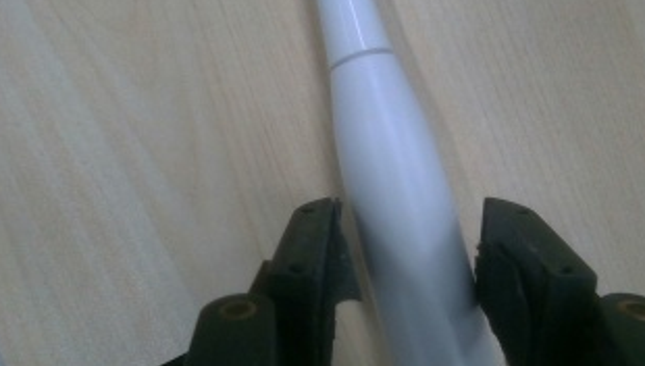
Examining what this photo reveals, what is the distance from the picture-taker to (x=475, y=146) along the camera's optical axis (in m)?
0.12

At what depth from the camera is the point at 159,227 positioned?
0.13 m

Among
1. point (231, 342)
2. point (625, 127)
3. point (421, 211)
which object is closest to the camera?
point (231, 342)

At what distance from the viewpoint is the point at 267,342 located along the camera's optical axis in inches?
2.38

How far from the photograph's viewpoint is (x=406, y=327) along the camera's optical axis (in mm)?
87

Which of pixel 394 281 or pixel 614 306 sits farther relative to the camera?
pixel 394 281

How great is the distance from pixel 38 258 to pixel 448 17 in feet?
0.43

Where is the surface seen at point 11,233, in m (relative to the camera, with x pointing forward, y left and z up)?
(0.130, 0.083, -0.014)

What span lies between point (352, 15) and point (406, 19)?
3.6 cm

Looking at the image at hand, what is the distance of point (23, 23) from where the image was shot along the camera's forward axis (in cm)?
13.0

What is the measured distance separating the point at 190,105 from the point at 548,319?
0.337 feet

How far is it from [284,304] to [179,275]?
6.6 cm

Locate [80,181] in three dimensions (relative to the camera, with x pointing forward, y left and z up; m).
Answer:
(0.129, 0.065, 0.000)

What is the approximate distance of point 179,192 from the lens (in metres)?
0.13

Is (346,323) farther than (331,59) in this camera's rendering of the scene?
Yes

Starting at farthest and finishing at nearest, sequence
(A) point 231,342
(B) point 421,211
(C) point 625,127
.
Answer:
1. (C) point 625,127
2. (B) point 421,211
3. (A) point 231,342

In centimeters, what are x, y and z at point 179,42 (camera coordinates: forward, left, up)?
(12.8, 3.8, 3.8)

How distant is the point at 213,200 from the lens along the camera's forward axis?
127 mm

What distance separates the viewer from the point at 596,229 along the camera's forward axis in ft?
0.40

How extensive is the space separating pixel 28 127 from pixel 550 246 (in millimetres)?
132

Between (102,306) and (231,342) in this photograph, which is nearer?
(231,342)

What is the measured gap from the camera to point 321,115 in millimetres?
126

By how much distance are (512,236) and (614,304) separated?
0.02 m
